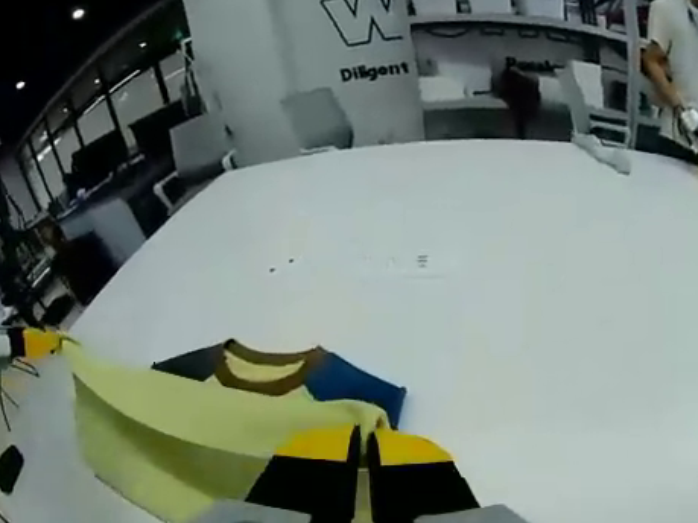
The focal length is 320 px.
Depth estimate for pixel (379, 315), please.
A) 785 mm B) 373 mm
B)
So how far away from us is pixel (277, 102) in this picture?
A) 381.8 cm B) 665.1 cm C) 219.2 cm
C)
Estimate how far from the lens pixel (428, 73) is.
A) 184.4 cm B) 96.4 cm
A)
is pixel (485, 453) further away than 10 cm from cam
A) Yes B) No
A)
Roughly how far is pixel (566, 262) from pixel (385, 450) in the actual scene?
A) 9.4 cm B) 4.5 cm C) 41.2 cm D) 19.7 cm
C)
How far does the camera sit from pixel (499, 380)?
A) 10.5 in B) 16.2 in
A)
